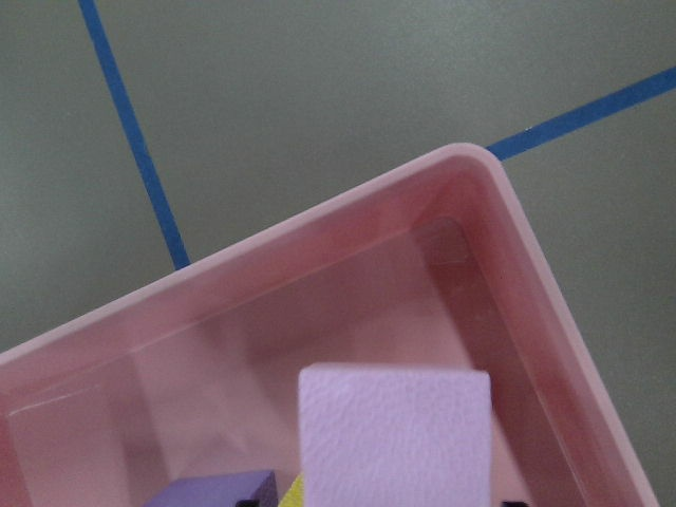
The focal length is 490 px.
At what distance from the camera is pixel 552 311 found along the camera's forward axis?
0.151 m

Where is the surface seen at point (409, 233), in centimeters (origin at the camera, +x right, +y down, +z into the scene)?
(3.7, -0.9, 25.5)

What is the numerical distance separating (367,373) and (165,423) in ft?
0.610

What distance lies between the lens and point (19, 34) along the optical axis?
1.029 ft

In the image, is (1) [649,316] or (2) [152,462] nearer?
(1) [649,316]

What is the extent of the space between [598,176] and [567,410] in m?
0.117

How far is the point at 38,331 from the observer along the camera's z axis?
0.306 m

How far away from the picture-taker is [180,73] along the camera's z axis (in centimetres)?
29.1

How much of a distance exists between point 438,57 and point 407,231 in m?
0.096

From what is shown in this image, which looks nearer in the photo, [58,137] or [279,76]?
[279,76]

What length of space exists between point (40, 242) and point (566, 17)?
331 mm

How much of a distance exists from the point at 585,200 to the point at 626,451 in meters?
0.140

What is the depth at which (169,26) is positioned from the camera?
29.3 centimetres

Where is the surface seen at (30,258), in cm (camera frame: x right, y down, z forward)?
(-19.5, 0.4, 30.8)

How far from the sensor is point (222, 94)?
28.5cm

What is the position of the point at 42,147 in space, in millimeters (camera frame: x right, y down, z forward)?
(-187, -66, 308)

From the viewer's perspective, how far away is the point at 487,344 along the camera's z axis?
0.246m

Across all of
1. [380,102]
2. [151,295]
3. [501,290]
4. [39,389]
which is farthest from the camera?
[39,389]

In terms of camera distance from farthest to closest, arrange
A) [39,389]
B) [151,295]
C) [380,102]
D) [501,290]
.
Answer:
[39,389], [380,102], [501,290], [151,295]

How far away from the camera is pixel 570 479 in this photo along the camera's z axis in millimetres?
237

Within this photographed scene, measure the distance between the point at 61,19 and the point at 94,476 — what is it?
284 millimetres

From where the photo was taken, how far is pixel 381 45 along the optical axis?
0.268 meters

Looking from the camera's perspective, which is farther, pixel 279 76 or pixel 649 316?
pixel 279 76
